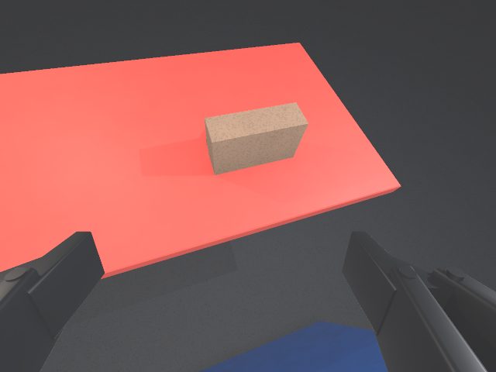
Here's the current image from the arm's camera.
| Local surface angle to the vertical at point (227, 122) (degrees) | 90 |
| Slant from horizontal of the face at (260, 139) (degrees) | 90 |
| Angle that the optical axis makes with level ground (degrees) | 62 |
